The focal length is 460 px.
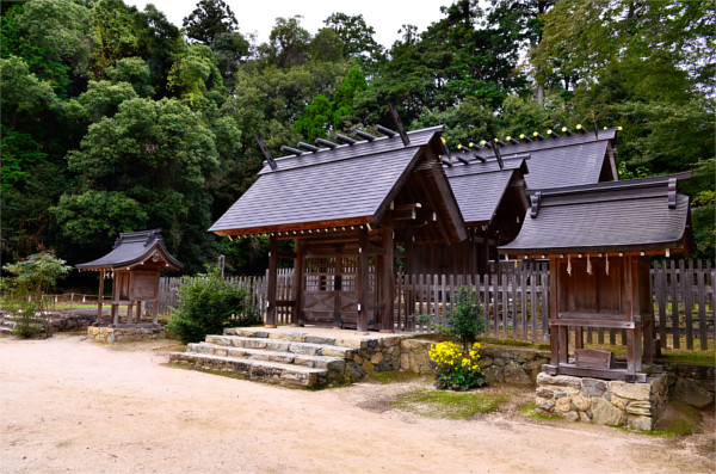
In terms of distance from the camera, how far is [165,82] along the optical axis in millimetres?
33094

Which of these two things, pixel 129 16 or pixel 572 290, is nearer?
pixel 572 290

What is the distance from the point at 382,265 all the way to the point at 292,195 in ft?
10.6

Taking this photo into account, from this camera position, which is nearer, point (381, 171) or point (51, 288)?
point (381, 171)

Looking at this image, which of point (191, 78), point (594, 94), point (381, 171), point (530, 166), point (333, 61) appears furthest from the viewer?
point (333, 61)

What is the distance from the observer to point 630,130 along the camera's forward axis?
2061 centimetres

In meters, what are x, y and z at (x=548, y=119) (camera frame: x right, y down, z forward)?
(11.04, -6.78, 26.83)

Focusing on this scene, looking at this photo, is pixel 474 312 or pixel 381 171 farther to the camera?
pixel 381 171

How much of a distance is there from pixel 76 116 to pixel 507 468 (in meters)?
30.9

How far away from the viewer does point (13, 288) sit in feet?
53.2

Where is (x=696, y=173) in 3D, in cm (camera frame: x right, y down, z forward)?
(997, -186, 1362)

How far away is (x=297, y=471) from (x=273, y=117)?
35.7 m

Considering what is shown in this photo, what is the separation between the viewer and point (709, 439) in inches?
238

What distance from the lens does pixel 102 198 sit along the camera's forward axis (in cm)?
2505

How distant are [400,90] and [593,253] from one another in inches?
1134

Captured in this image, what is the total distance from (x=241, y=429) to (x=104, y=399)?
2.73 metres

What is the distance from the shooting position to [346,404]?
745 cm

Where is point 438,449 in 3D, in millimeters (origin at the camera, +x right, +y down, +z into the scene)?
(927, 2443, 5320)

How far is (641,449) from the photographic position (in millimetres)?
5570

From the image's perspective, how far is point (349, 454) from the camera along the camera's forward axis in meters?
5.03

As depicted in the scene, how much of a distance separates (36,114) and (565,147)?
29877mm

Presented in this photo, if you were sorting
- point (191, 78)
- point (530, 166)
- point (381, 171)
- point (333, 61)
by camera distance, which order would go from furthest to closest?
point (333, 61) → point (191, 78) → point (530, 166) → point (381, 171)

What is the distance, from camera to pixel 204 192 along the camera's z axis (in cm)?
3083
